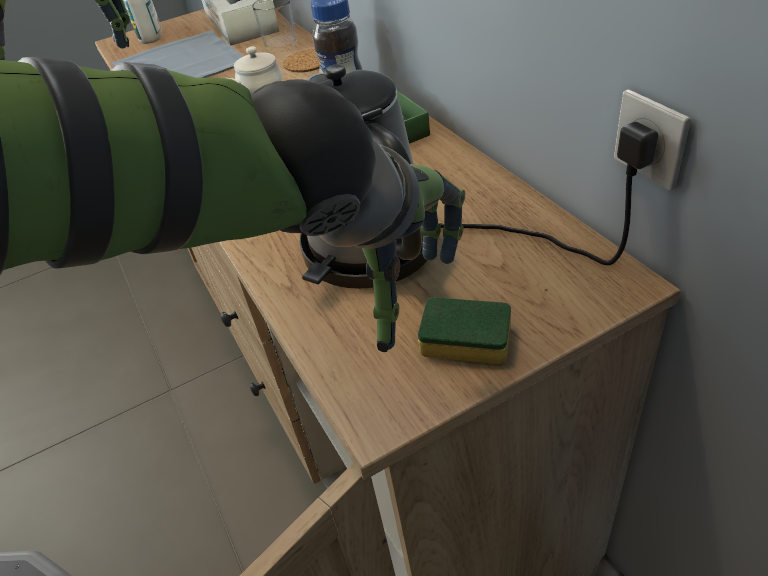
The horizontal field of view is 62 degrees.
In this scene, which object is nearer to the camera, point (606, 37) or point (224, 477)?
point (606, 37)

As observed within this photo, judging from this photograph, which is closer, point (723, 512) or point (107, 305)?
point (723, 512)

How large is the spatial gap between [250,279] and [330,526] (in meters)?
0.344

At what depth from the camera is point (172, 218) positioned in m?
0.256

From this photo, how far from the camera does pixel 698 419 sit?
31.92 inches

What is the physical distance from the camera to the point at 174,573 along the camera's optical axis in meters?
1.394

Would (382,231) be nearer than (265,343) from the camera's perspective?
Yes

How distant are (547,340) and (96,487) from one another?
51.77 inches

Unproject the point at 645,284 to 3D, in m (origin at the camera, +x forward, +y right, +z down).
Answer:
(0.750, 0.305, -0.004)

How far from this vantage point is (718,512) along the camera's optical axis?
85.5 cm

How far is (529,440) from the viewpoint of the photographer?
0.783 metres

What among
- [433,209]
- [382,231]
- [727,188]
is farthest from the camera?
[727,188]

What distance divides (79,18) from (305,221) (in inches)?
98.31

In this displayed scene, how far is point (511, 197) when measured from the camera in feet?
2.964

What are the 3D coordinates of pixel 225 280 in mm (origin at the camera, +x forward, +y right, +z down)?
(1237, -305, -14)

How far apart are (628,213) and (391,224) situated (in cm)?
43.2

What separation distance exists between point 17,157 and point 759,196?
61.0 centimetres

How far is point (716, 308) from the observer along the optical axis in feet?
2.311

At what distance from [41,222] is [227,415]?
5.051ft

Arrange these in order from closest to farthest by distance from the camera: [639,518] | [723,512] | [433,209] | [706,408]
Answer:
[433,209] → [706,408] → [723,512] → [639,518]

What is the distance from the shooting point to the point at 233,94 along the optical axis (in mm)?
279

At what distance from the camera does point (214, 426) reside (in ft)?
5.481

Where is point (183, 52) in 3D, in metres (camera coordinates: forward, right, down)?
(1.432, -0.446, -0.524)
